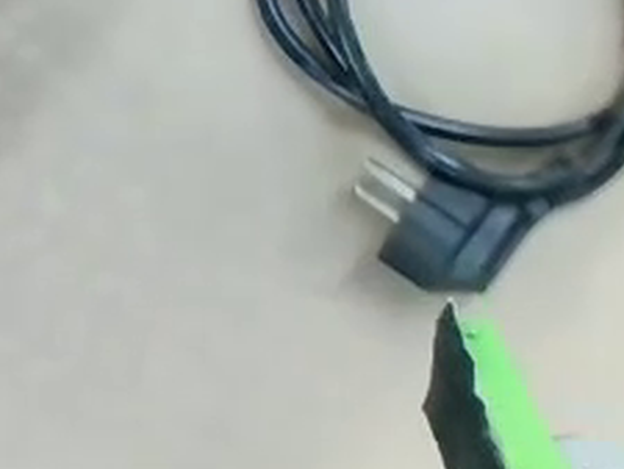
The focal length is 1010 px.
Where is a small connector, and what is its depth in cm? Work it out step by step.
Location: (453, 240)
Edges: (429, 290), (455, 185)
Span in pixels = sqrt((455 - 429)**2 + (290 - 185)**2) = 108 px
Real span ~ 3.2 cm
Distance = focal length * real span / span in pixels = 1010 * 3.2 / 108 = 29.9 cm
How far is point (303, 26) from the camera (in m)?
0.323
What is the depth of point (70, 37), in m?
0.322
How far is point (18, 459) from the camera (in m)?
0.303
